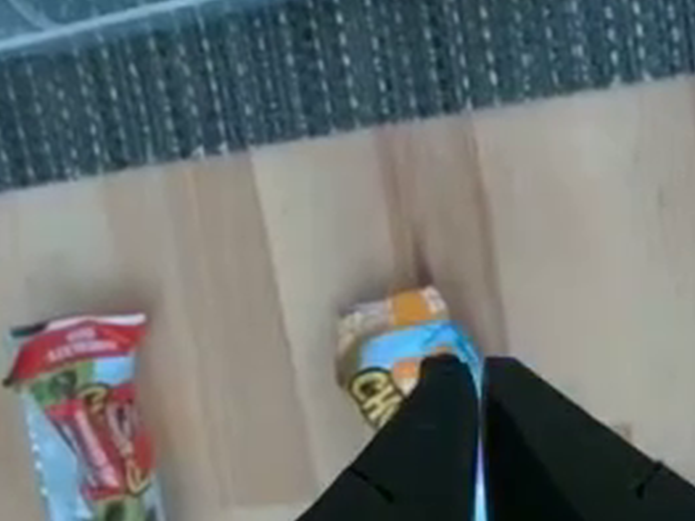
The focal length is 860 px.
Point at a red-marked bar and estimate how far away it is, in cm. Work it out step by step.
Position in the image: (85, 469)
Edges: (33, 452), (152, 442)
Size in pixels = sqrt((152 - 33)**2 + (452 - 442)**2) = 119 px
Real size ~ 3.1 cm
Depth = focal length * real size / size in pixels = 860 * 3.1 / 119 = 22.4 cm
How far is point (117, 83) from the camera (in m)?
0.227
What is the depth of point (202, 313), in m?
0.238
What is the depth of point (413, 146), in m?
0.220
